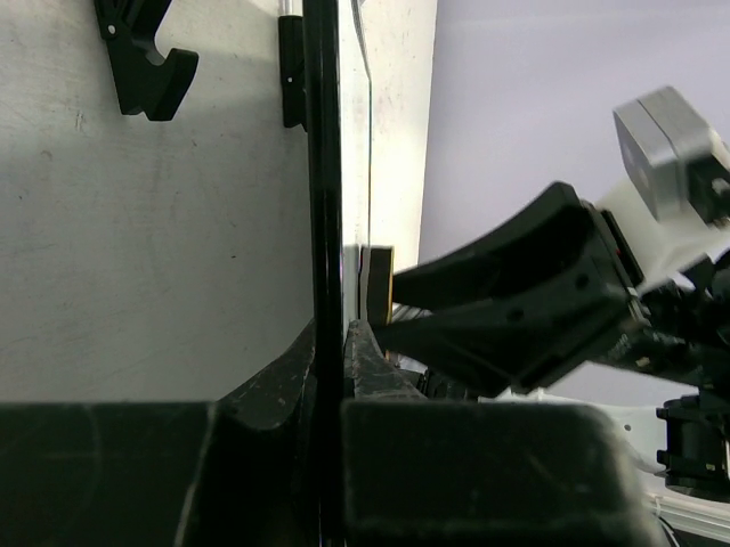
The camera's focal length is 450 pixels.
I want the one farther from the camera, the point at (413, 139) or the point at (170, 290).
The point at (413, 139)

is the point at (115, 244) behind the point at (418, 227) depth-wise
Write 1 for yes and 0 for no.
0

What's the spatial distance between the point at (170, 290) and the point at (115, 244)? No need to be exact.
~4 cm

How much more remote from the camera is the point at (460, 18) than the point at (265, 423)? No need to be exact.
~68 cm

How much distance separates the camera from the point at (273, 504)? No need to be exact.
~6 cm

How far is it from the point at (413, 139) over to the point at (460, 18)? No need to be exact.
~26 cm

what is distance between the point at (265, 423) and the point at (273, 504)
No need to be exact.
~1 cm

